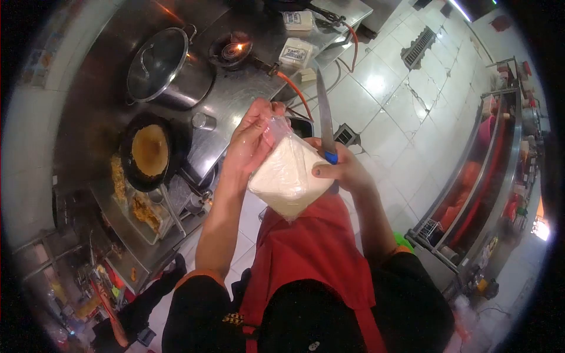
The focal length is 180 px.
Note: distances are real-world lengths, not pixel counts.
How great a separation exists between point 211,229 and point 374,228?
1.078ft

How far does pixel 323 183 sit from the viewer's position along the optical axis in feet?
0.990

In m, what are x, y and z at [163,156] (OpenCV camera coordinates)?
(-0.455, -0.081, 0.613)

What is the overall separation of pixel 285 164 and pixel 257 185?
0.216 ft

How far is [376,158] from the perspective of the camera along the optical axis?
135.5 cm

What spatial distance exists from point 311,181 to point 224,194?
0.512 feet

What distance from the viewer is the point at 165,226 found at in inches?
30.68

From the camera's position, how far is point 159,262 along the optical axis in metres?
0.780

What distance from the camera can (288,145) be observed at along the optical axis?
10.49 inches

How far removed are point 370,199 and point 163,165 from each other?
2.322 feet

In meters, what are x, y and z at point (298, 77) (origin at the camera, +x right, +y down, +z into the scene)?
(0.126, -0.638, 1.025)

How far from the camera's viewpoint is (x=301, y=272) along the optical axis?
0.762 ft

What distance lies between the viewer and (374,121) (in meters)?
1.298

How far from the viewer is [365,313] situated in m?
0.167

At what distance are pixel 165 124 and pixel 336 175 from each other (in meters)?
0.669

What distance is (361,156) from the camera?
136.9cm

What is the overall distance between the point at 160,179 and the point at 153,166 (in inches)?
2.61

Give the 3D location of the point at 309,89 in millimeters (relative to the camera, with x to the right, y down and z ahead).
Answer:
(241, -680, 1278)
